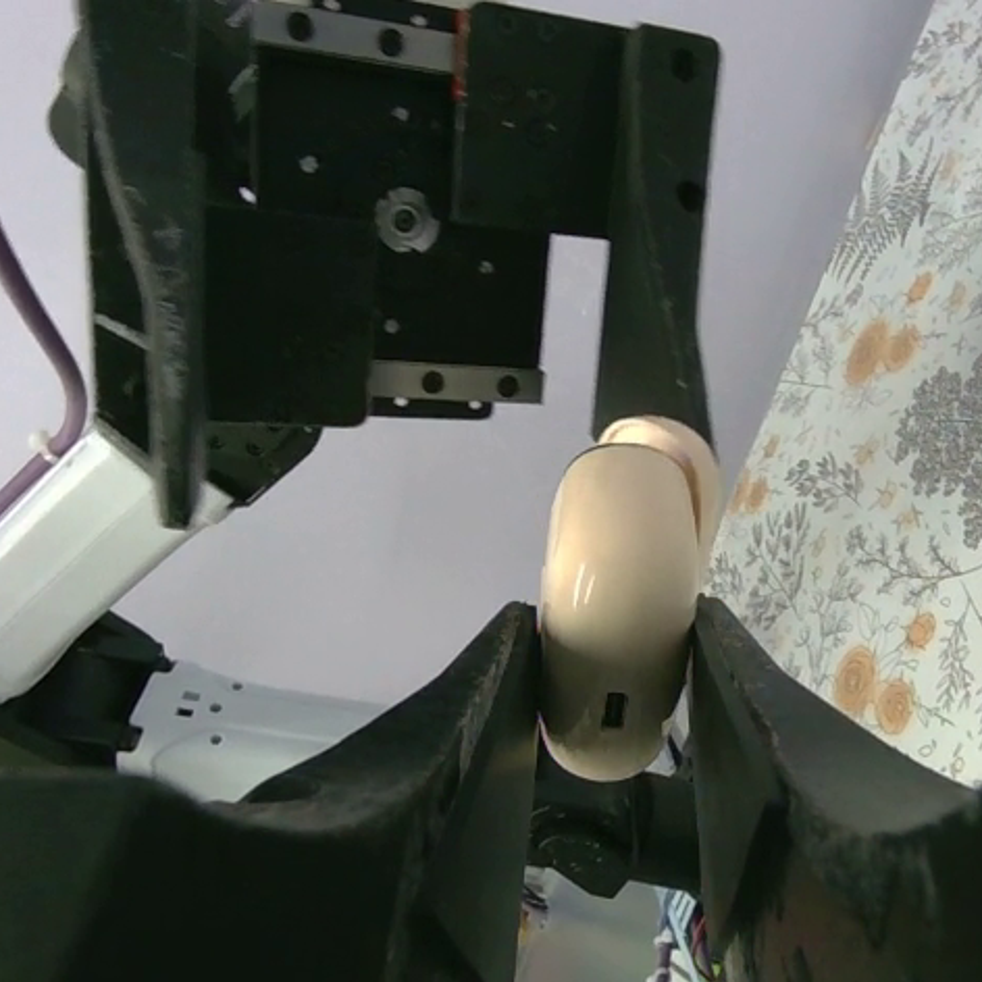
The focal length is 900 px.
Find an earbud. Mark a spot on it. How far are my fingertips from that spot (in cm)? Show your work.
Where the fingertips would meet: pixel (613, 620), depth ≈ 14.9 cm
Earbud: pixel (637, 498), depth ≈ 12.8 cm
Ahead = object depth - fingertip depth = 12.8 - 14.9 = -2.1 cm
Right of the fingertips ≈ 0.4 cm
Down from the fingertips ≈ -2.0 cm
Total distance = √(ahead² + right² + down²) = √((-2.1)² + 0.4² + (-2.0)²) = 2.9 cm
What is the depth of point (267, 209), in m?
0.213
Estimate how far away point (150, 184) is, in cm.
16.3
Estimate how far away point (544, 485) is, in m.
0.781
